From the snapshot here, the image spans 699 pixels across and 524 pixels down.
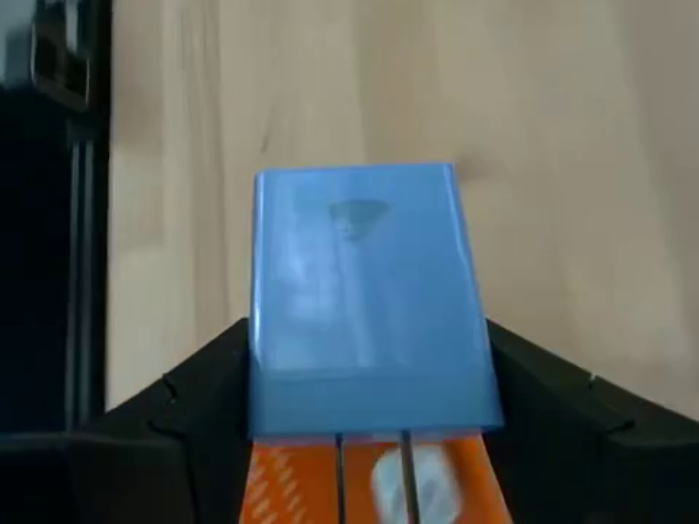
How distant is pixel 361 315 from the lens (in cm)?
8.5

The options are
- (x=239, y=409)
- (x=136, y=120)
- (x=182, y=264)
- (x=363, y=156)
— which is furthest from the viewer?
(x=136, y=120)

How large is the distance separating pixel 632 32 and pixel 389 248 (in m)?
0.242

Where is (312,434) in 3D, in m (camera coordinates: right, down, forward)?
(-0.006, 0.028, 0.077)

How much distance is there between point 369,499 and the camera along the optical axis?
0.702 feet

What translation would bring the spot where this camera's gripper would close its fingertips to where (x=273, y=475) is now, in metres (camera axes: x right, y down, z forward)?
(-0.041, 0.084, 0.114)

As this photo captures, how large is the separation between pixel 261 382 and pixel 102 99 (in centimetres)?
33.3

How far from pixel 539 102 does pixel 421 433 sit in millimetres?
230

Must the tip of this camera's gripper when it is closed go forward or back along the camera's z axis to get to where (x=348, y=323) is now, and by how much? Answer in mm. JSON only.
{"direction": "back", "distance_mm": 25}

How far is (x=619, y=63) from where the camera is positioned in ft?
0.821

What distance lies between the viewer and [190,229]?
30.2 centimetres

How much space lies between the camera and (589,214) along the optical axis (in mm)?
242

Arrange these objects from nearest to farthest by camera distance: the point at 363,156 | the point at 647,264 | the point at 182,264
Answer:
1. the point at 647,264
2. the point at 363,156
3. the point at 182,264

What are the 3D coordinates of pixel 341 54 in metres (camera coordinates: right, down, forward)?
(-0.005, -0.129, 0.293)

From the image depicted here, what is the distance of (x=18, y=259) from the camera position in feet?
1.081

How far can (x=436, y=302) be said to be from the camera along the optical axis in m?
0.086

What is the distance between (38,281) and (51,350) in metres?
0.051

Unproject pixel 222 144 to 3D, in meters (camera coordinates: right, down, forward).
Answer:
(-0.084, -0.077, 0.306)

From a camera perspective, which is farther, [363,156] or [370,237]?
[363,156]

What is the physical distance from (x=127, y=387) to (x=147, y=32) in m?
0.255

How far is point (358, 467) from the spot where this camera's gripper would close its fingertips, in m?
0.130

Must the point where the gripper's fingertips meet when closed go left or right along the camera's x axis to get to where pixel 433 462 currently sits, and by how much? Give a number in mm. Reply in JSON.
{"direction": "right", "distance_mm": 31}

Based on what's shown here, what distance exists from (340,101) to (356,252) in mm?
220

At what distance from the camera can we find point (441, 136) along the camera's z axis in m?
0.268

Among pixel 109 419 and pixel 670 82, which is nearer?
pixel 109 419

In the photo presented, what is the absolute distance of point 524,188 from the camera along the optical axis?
252 mm

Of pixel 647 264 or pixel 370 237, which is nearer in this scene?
pixel 370 237
